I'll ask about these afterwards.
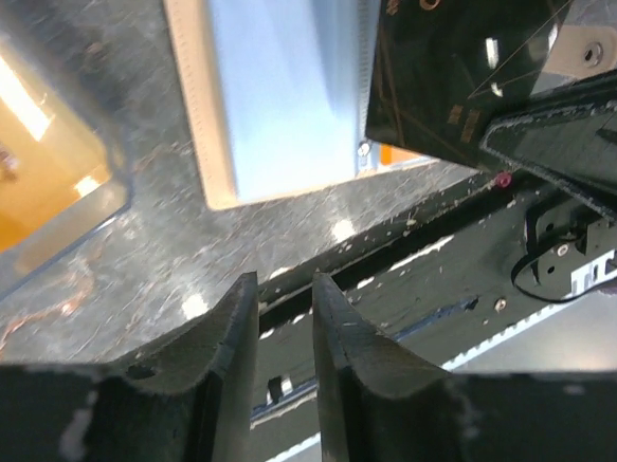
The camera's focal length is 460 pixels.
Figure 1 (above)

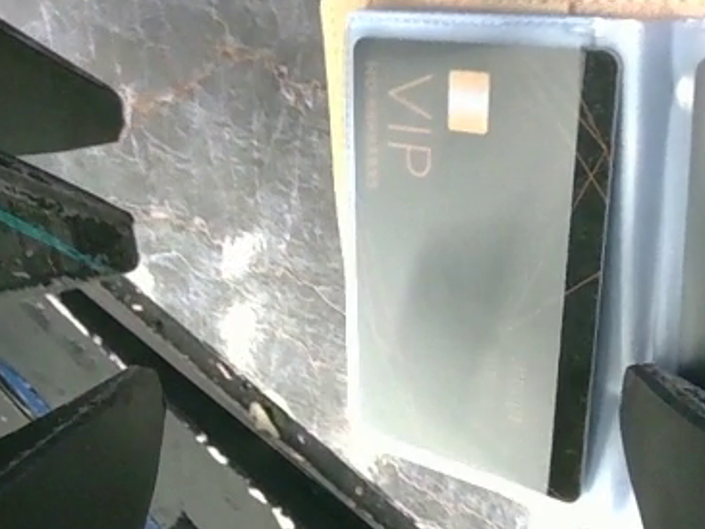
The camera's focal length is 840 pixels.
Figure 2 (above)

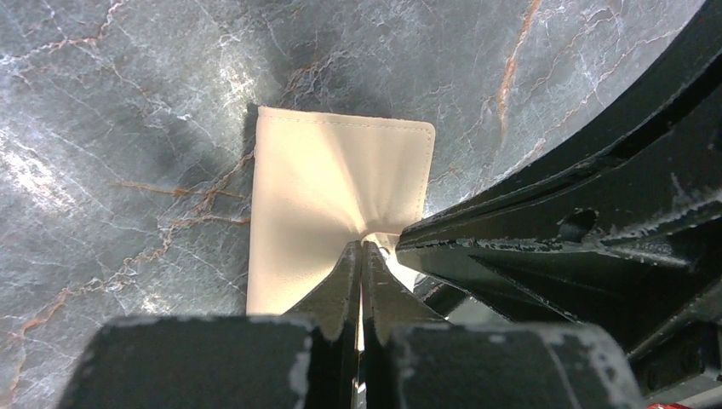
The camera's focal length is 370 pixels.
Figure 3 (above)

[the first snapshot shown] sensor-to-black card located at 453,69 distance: 15.3 centimetres
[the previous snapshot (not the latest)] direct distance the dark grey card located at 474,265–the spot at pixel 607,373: 3.2 centimetres
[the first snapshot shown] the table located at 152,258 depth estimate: 22.4 centimetres
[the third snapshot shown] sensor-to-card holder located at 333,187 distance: 14.4 centimetres
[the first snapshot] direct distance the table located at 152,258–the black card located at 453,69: 15.9 centimetres
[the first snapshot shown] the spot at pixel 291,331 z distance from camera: 28.1 centimetres
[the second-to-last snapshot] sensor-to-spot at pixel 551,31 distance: 14.1 centimetres
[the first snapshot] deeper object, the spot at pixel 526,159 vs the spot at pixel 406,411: the spot at pixel 526,159
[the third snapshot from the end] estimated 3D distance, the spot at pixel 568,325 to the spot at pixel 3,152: 40.9 centimetres
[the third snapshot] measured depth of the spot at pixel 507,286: 12.4 centimetres
